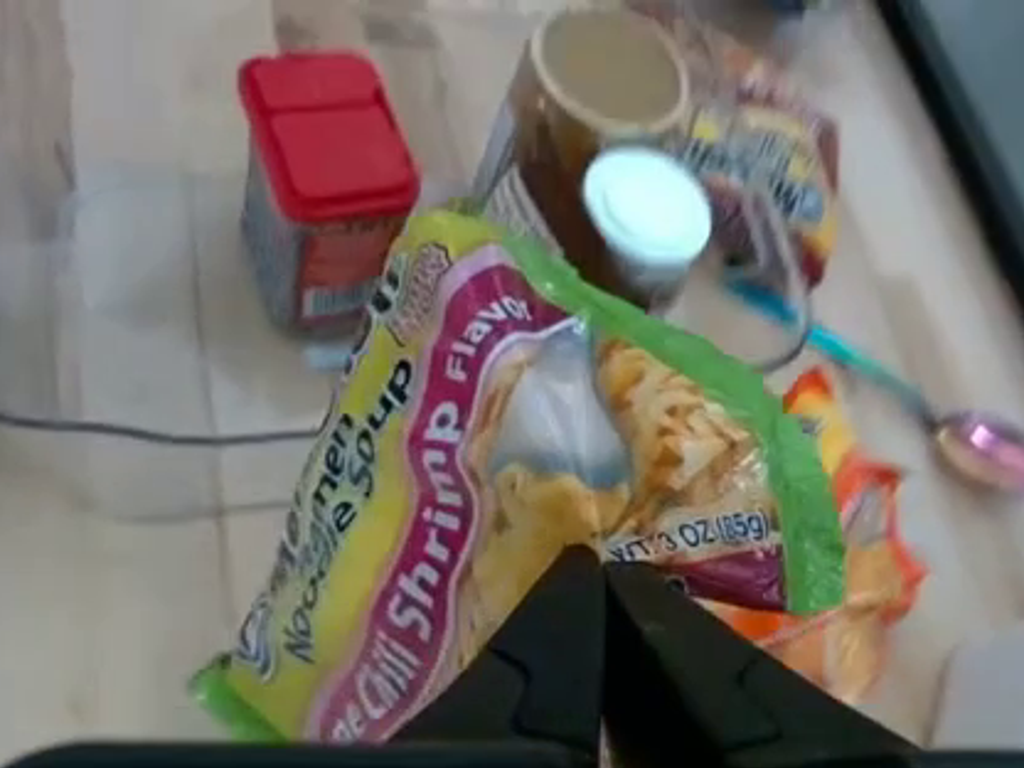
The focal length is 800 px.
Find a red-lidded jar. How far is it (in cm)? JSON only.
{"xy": [326, 185], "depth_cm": 25.3}
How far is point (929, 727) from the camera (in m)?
0.347
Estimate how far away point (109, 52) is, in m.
0.347
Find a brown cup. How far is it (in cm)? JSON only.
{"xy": [592, 97], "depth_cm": 26.6}
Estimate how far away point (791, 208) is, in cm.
39.2
